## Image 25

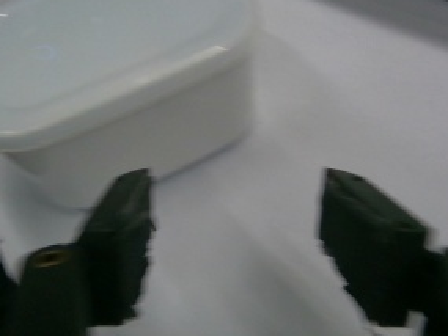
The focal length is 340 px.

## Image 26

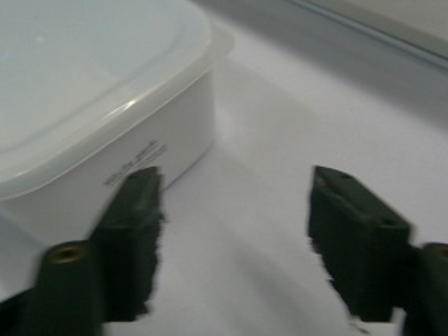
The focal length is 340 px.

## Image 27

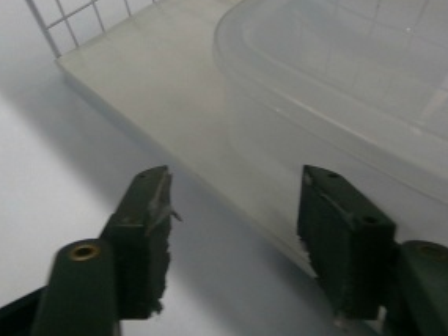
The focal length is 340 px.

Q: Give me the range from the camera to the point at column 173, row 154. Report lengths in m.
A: Looks like 0.184 meters.
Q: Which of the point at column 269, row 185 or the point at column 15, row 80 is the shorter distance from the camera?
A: Should be the point at column 269, row 185.
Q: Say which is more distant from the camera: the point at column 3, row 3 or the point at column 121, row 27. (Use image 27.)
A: the point at column 3, row 3
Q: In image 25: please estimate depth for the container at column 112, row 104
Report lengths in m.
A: Depth: 0.141 meters.
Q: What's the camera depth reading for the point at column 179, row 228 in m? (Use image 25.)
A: Roughly 0.163 meters.
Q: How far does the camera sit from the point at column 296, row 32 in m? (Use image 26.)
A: The camera is 0.235 meters from the point at column 296, row 32.
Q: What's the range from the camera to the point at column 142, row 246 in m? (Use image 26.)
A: Depth: 0.073 meters.
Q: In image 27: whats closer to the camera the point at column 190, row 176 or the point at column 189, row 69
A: It looks like the point at column 190, row 176 is nearer.
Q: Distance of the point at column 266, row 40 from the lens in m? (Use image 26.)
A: I'd estimate 0.232 meters.
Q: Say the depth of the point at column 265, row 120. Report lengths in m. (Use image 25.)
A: Estimated at 0.197 meters.
